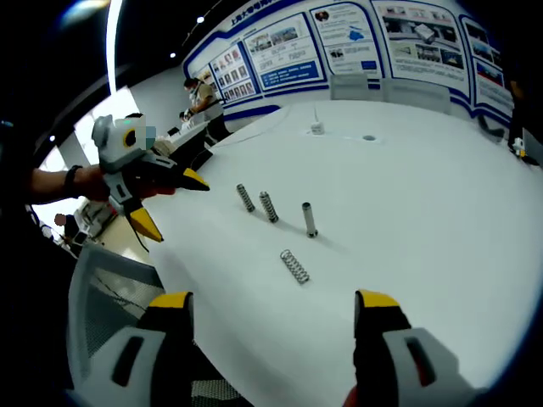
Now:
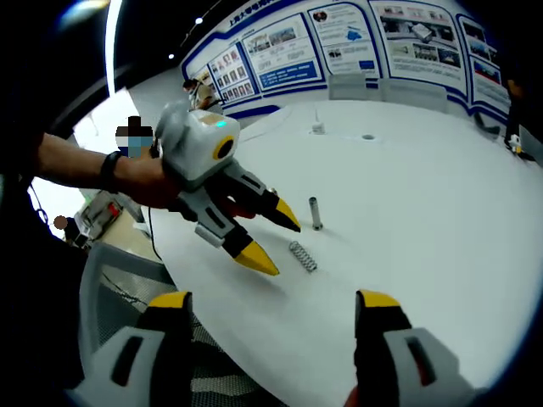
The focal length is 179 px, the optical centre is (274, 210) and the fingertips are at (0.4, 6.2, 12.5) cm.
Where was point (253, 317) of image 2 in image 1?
[247, 327]
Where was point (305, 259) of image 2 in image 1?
[296, 269]
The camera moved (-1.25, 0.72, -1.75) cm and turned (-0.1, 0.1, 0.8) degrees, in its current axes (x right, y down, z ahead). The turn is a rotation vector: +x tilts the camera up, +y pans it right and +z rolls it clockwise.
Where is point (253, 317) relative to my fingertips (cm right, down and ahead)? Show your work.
Same point in image 1: (247, 327)
Lens distortion: too large to triangulate
Depth: about 19.8 cm
Right of the camera: about -2.8 cm
Down from the camera: about 13.8 cm
Offset = (right, down, depth) - fingertips = (-2.8, 13.8, 19.8) - (0.4, 6.2, 12.5) = (-3.2, 7.6, 7.3) cm
Would closing now pinch that exact spot? no
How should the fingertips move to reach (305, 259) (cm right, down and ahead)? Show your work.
Same point in image 1: (296, 269)
Lens distortion: small
Corrected for the turn = (296, 269) rotated by (0.1, -0.1, -0.8) degrees = (296, 268)
Shift in x = 296 - 305 = -9 px, too small to triangulate
Depth: about 23.0 cm
Right of the camera: about 4.0 cm
Down from the camera: about 6.5 cm
Offset = (right, down, depth) - fingertips = (4.0, 6.5, 23.0) - (0.4, 6.2, 12.5) = (3.6, 0.3, 10.5) cm
Would closing now pinch that exact spot? no
